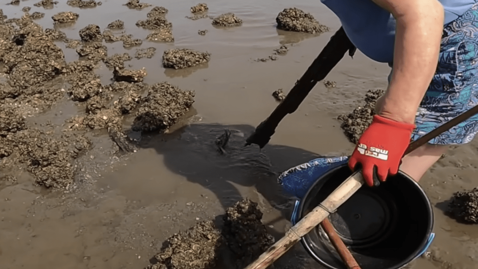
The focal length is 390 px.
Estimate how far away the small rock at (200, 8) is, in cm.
752.0
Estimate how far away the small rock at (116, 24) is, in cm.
705.9
